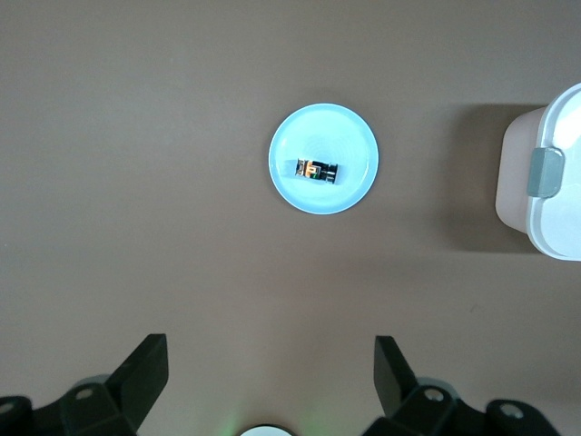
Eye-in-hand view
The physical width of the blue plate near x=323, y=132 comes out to 0.19 meters.
